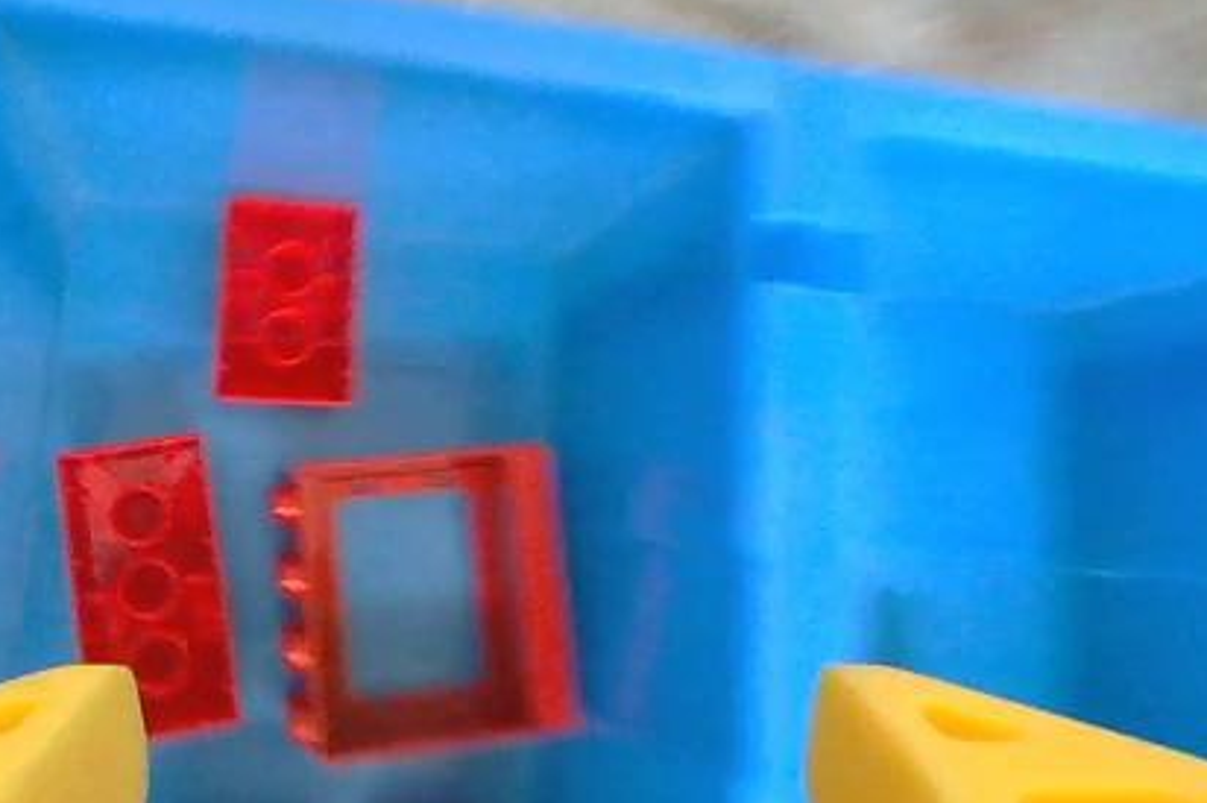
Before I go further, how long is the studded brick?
4.7 cm
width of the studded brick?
3.1 cm
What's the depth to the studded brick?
26.8 cm
